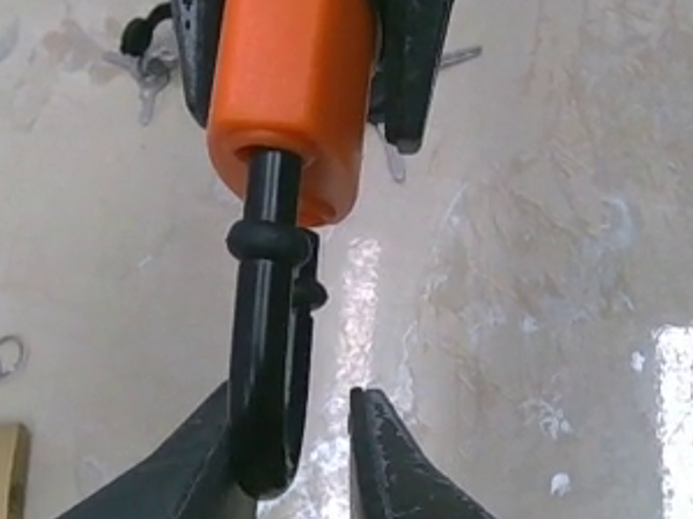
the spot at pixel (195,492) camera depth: 0.10 m
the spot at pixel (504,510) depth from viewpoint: 0.41 m
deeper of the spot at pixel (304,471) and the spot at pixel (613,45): the spot at pixel (613,45)
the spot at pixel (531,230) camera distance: 0.46 m
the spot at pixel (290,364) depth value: 0.12 m
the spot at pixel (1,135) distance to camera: 0.52 m
